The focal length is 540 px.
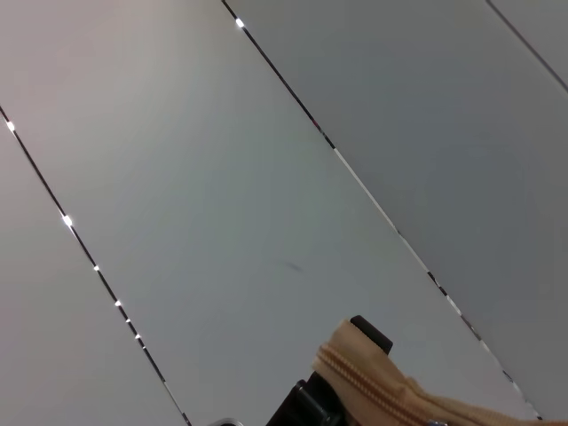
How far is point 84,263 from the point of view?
2.527ft

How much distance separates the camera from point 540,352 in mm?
718

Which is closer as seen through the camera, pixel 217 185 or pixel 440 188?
pixel 440 188

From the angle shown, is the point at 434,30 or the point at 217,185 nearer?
the point at 434,30

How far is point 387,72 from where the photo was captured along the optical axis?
699 mm

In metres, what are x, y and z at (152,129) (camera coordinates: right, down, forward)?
(-0.217, -0.134, 0.847)

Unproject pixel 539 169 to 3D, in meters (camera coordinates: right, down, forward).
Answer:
(0.271, -0.049, 0.590)

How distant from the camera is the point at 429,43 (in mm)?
628

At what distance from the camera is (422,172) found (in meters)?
0.728

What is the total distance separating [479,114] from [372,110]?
171 mm

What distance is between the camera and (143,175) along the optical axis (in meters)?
0.822

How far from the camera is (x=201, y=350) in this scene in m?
0.749

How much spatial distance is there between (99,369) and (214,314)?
16.6cm

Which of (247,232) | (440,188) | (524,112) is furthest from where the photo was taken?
(247,232)

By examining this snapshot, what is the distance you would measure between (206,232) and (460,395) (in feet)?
1.421

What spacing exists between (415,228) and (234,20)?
1.519ft

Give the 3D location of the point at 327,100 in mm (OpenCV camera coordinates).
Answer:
(58, -175, 827)

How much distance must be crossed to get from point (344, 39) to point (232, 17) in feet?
0.879

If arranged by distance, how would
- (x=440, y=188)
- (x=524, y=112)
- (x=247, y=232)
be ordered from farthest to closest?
(x=247, y=232)
(x=440, y=188)
(x=524, y=112)

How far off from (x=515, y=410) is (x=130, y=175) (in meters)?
0.655

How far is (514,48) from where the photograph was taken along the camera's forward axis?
1.808ft

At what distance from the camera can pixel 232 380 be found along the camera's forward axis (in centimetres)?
74.1
